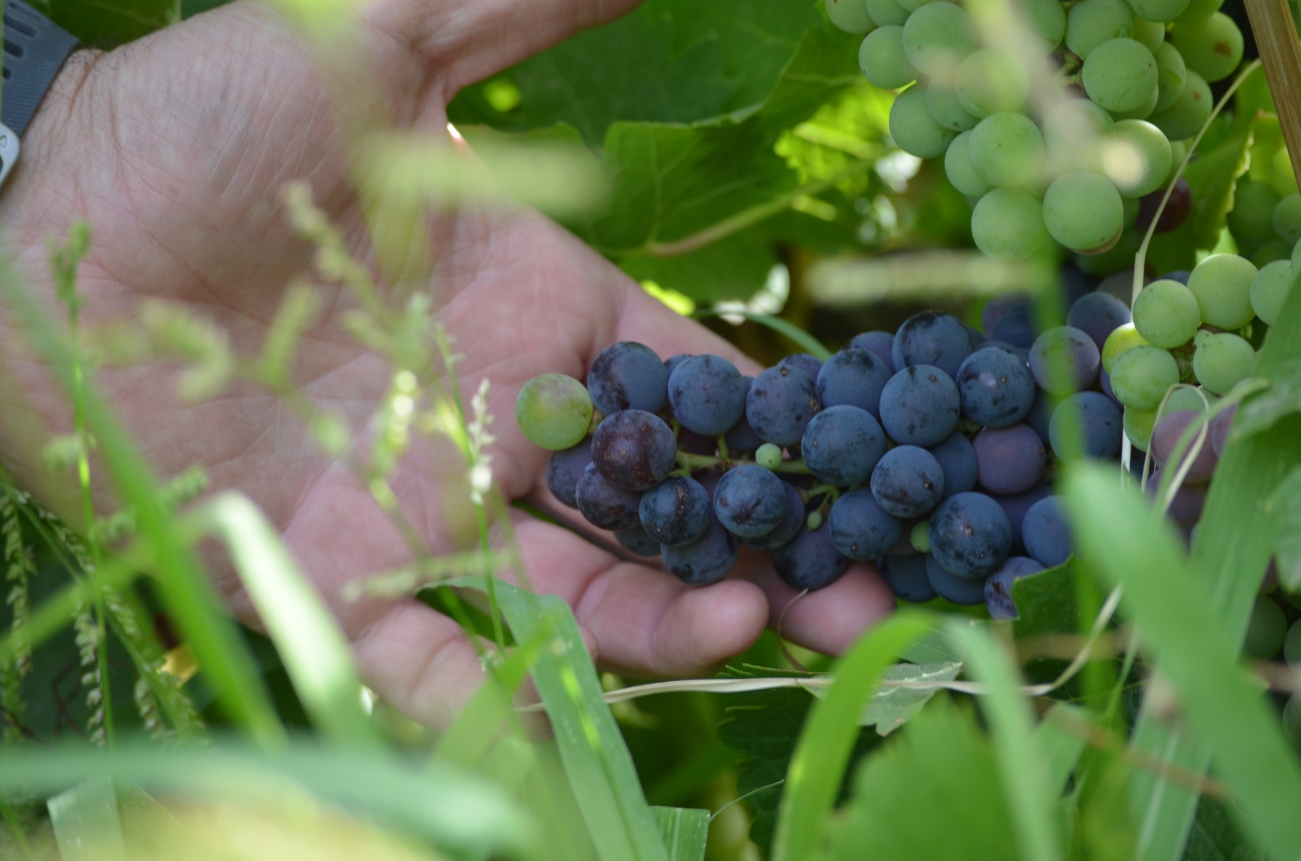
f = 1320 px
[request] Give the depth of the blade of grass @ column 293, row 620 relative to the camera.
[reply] 143 millimeters.
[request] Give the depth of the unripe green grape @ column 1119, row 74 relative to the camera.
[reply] 219 millimeters.
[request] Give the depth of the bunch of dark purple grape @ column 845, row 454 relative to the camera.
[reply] 231 millimeters.
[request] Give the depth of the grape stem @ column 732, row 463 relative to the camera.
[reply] 247 millimeters.
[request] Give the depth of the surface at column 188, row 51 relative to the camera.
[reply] 289 millimeters.
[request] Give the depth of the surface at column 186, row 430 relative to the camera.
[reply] 294 millimeters.
